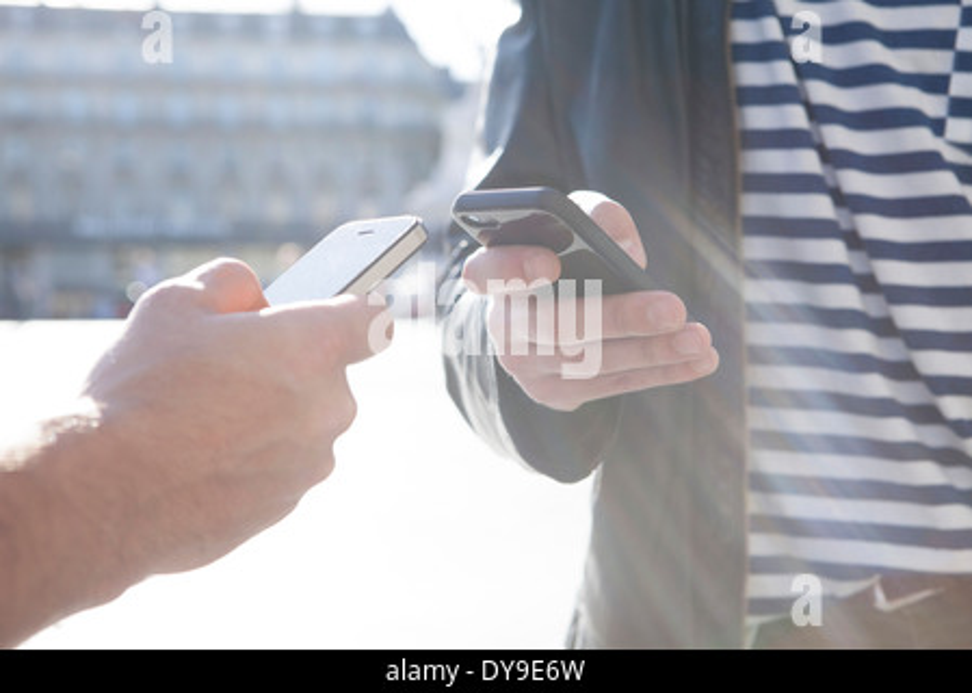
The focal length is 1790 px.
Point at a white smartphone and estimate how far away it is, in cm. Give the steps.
Position in the image: (349, 260)
Opposite edges: (267, 297), (423, 226)
Apparent size = sqrt((423 - 267)**2 + (297 - 226)**2) = 171 px
Real size ~ 7.5 cm
Depth = focal length * real size / apparent size = 1790 * 7.5 / 171 = 78.5 cm
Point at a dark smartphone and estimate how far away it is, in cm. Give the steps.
Position in the image: (550, 232)
Opposite edges: (460, 195), (654, 286)
Apparent size = sqrt((654 - 460)**2 + (286 - 195)**2) = 214 px
Real size ~ 8.9 cm
Depth = focal length * real size / apparent size = 1790 * 8.9 / 214 = 74.4 cm
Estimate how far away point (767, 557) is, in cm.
84.6
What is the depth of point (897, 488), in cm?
82.7
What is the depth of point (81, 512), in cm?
63.9
